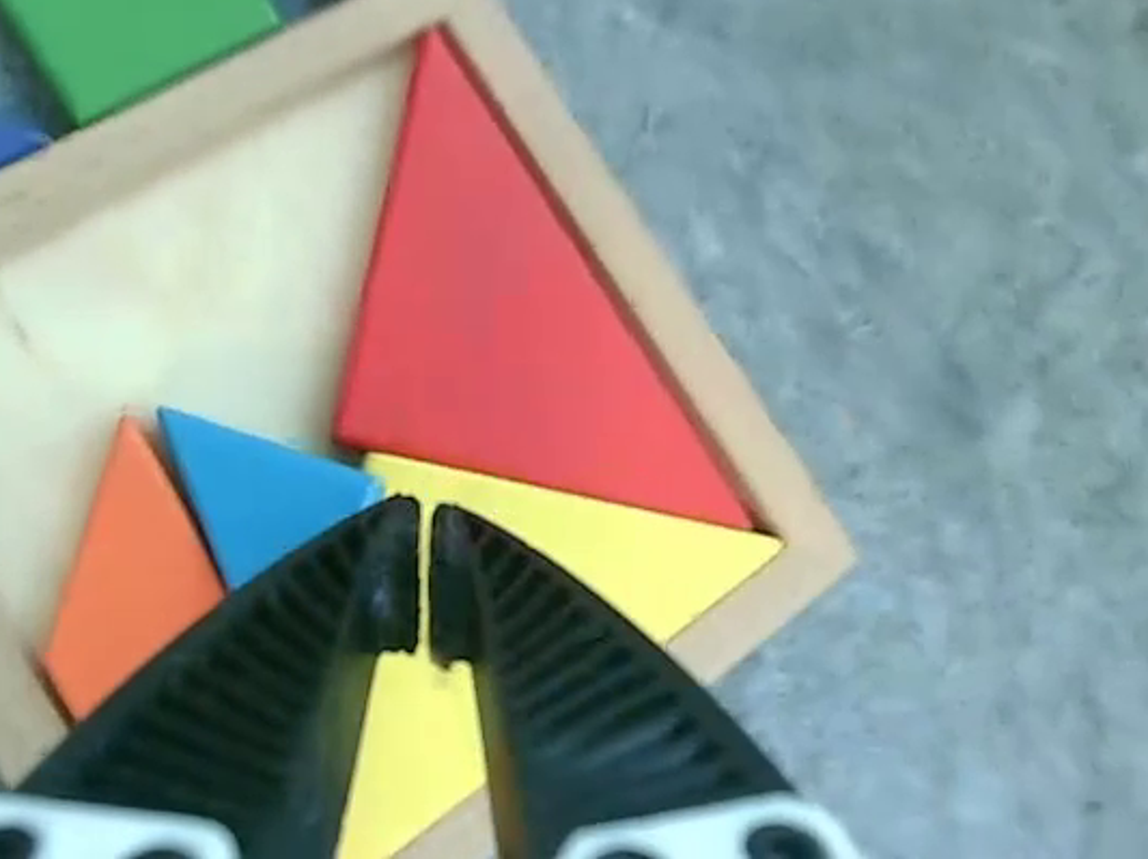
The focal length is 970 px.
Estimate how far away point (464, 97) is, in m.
0.153
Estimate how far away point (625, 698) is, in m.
0.089
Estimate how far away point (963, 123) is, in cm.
18.7
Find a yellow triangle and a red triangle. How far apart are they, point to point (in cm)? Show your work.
Yellow triangle: pixel (662, 569), depth ≈ 14.9 cm
Red triangle: pixel (494, 358), depth ≈ 14.8 cm
Offset in the image plane ≈ 4.1 cm
Depth offset = 14.9 - 14.8 = 0.1 cm
Straight-line distance = √(offset in the image plane² + depth offset²) = √(4.1² + 0.1²) = 4.1 cm
